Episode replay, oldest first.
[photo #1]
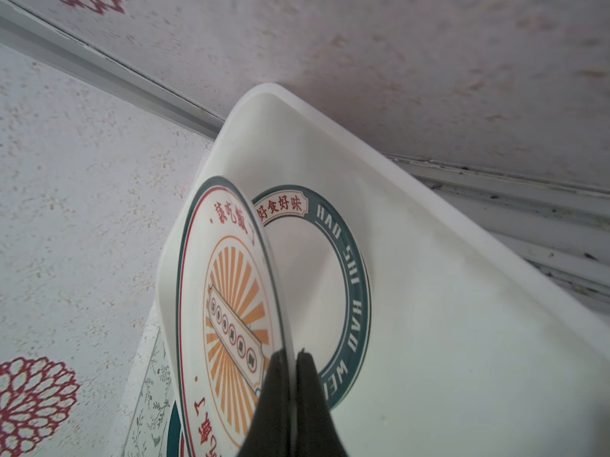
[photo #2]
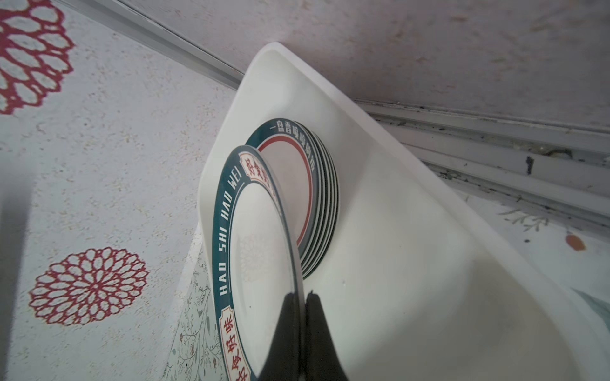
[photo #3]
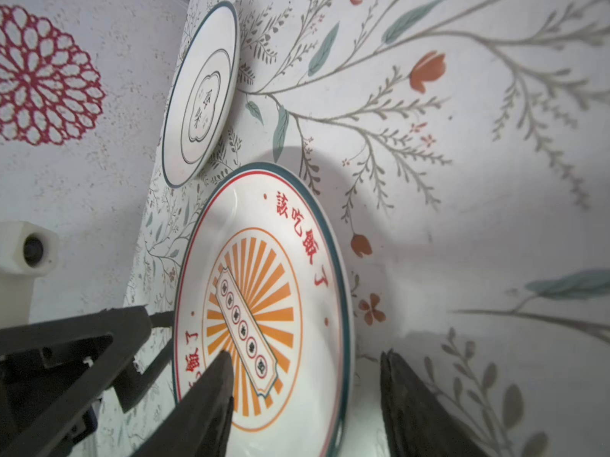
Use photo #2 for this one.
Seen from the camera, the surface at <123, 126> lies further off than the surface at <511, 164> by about 20.3 centimetres.
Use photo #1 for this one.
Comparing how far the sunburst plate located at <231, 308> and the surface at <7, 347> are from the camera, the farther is the surface at <7, 347>.
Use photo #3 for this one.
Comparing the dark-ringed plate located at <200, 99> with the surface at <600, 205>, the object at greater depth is the dark-ringed plate located at <200, 99>.
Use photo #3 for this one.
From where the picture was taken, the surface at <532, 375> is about 7.2 centimetres away.
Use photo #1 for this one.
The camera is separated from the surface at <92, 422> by 43.8 centimetres.
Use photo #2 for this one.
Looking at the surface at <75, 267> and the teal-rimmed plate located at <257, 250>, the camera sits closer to the teal-rimmed plate located at <257, 250>.
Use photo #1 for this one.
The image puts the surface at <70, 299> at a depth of 36.0 centimetres.
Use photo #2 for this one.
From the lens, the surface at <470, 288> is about 14.1 centimetres away.
